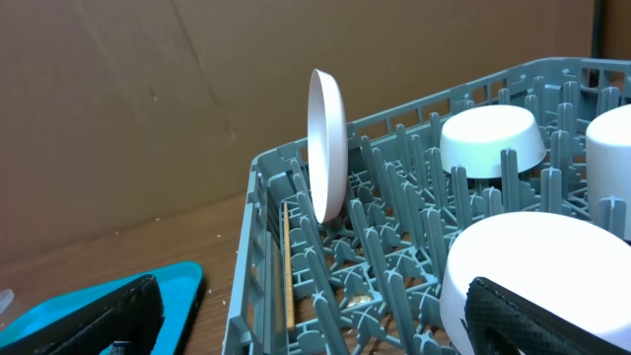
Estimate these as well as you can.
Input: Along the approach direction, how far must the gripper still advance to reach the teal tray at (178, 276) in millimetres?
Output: 272
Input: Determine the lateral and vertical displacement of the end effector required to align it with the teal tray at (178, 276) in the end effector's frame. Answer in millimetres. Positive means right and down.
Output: [-188, 240]
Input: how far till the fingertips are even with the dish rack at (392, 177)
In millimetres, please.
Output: 260
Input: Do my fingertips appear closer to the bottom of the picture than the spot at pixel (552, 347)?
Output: no
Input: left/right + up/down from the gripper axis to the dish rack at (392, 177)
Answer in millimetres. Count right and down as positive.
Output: [89, 82]
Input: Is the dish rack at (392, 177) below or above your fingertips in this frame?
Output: above
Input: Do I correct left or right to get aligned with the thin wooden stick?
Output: left
